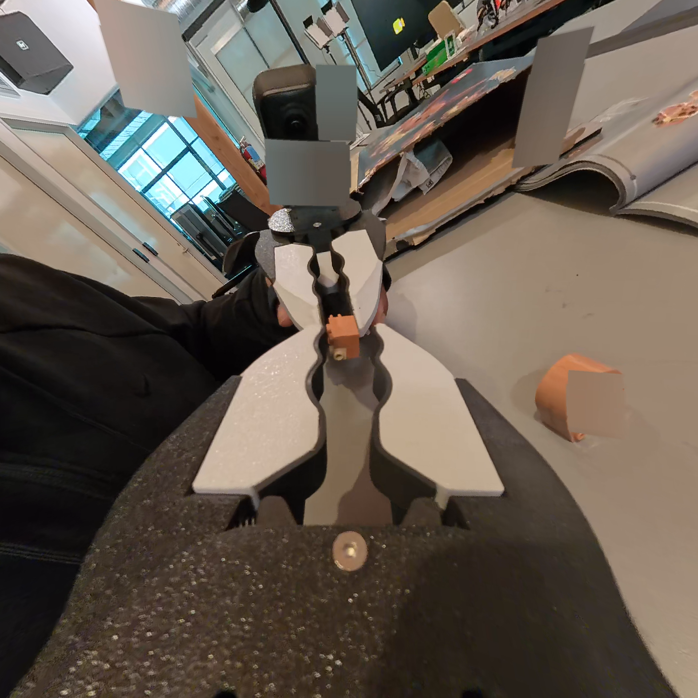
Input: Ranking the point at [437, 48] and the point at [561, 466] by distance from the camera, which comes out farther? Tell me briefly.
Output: The point at [437, 48] lies farther out.
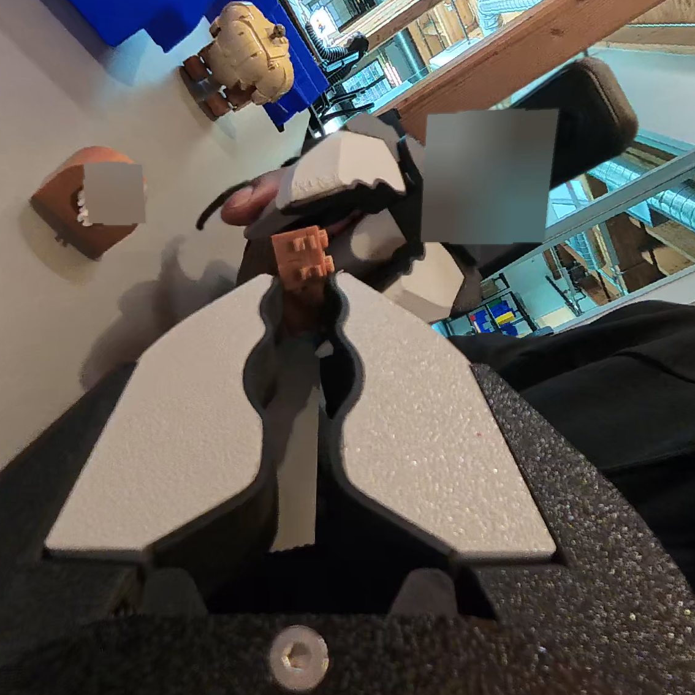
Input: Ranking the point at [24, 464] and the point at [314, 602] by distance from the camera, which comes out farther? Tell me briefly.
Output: The point at [314, 602] lies farther out.
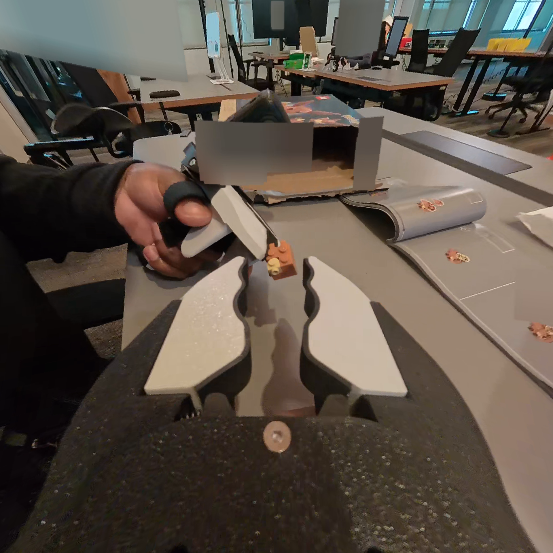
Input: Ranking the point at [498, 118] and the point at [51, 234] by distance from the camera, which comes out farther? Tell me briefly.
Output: The point at [498, 118] lies farther out.
